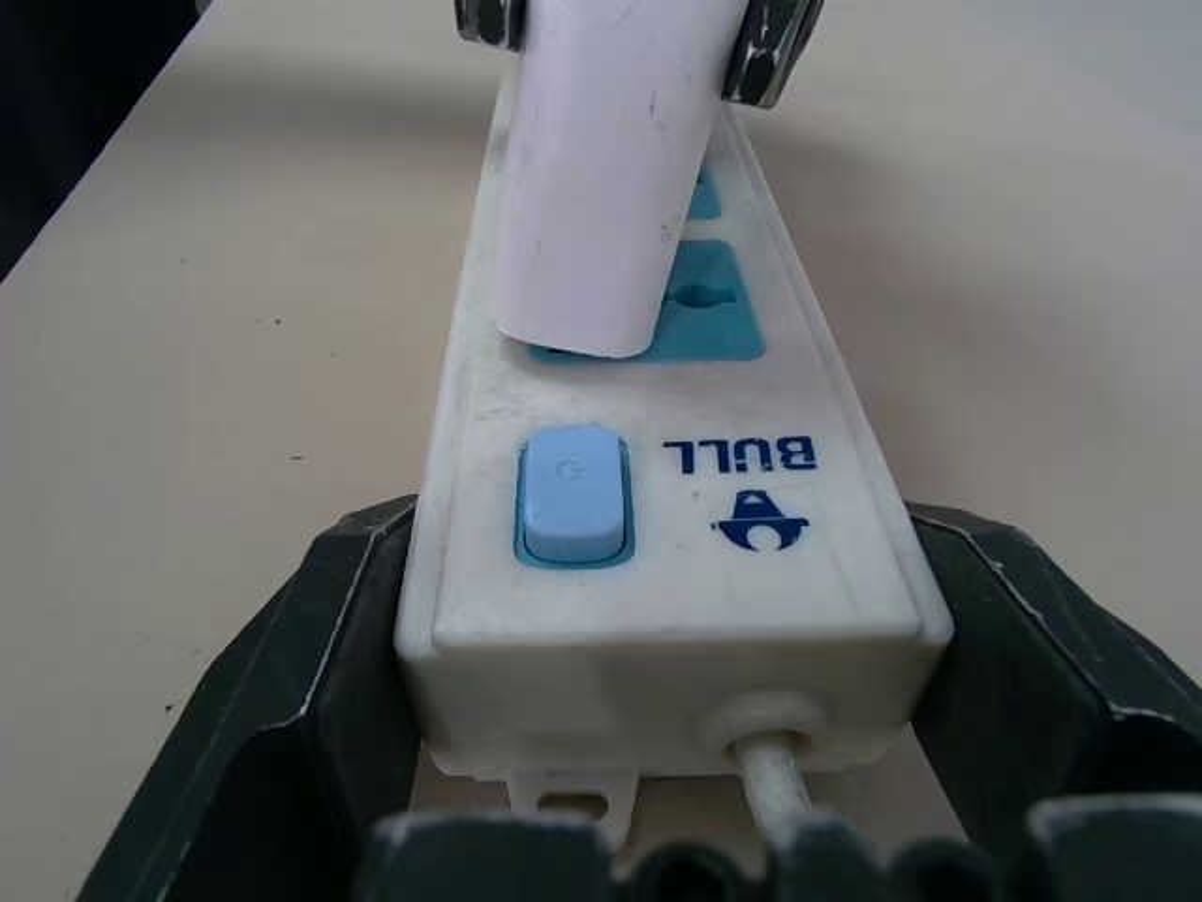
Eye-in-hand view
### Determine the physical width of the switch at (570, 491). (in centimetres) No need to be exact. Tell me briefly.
The estimated width of the switch at (570, 491) is 1 centimetre.

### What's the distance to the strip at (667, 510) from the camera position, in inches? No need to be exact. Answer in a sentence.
Measured from the camera, the strip at (667, 510) is 3 inches away.

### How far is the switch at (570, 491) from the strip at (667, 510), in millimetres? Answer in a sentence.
The direct distance between the switch at (570, 491) and the strip at (667, 510) works out to 11 millimetres.

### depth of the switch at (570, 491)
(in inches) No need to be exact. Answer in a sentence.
The camera sees the switch at (570, 491) at a depth of 3 inches.

